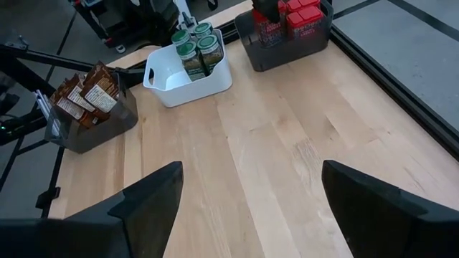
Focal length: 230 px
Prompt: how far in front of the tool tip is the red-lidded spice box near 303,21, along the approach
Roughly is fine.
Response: about 16in

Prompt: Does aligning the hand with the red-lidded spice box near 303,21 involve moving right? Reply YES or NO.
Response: YES

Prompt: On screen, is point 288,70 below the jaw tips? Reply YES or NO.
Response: NO

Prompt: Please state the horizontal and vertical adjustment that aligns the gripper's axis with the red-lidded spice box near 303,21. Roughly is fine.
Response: right by 5in, up by 4in

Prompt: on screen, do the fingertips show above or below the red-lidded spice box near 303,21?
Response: below

